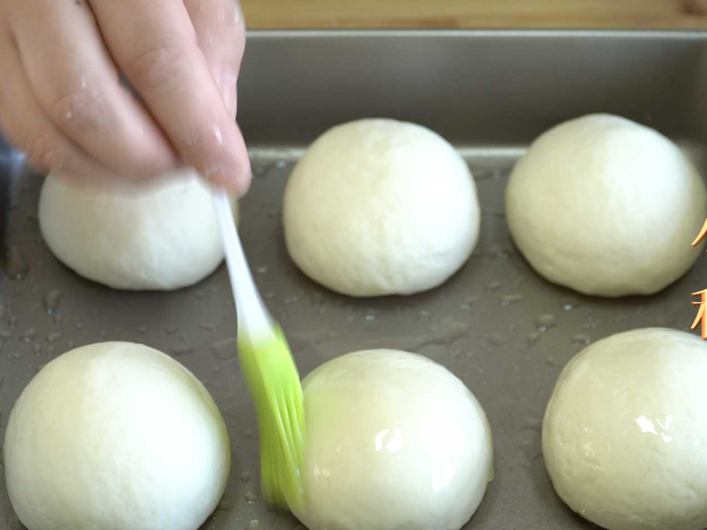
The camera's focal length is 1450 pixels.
- What's the depth of the pastry brush in this frame? Use centimetres. Number only.
= 48
- Looking at this photo, what's the depth of the glazed dough ball seen at 606,206? Use centimetres. Number only.
= 55
- how far apart the spot at pixel 485,342 and the glazed dough ball seen at 606,206
Use centimetres. Number only.
= 7
